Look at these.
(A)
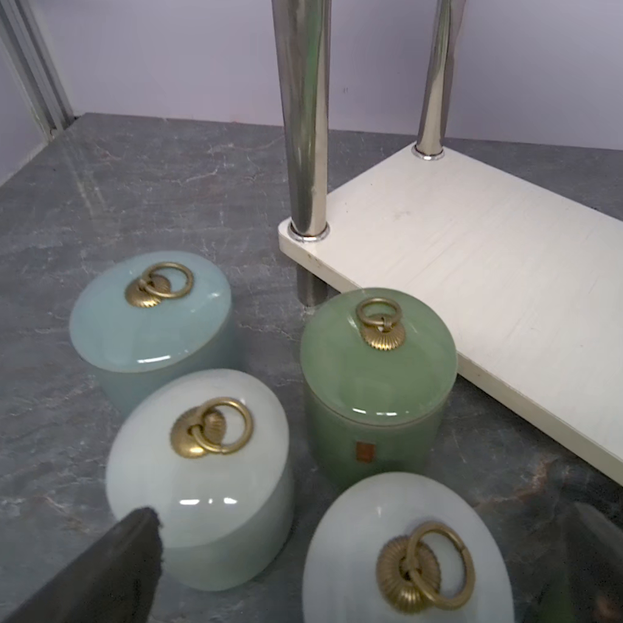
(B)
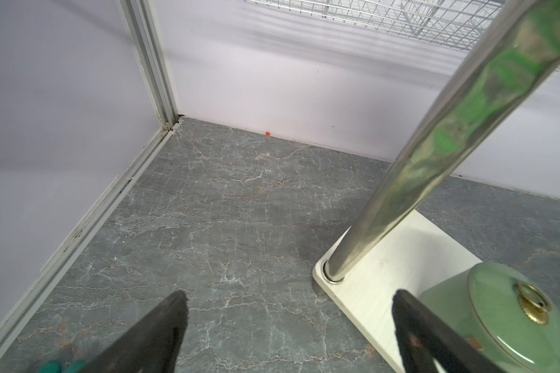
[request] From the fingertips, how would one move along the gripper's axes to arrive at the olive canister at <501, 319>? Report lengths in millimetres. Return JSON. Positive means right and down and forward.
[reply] {"right_mm": 175, "down_mm": 80, "forward_mm": 42}
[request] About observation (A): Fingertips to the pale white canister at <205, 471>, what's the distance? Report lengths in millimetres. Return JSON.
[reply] {"answer_mm": 86}
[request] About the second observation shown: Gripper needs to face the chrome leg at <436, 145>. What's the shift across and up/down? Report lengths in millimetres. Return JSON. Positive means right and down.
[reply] {"right_mm": 80, "down_mm": -55}
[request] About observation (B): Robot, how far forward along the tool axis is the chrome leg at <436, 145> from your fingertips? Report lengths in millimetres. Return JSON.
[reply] {"answer_mm": 46}
